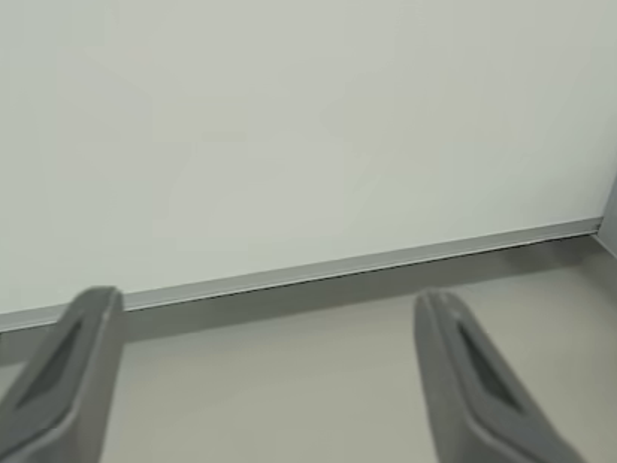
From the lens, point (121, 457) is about 0.60 m away.
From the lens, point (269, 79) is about 0.58 m away.
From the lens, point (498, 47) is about 0.64 m away.
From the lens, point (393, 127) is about 0.65 m away.
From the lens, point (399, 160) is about 0.68 m away.
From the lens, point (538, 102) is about 0.69 m away.
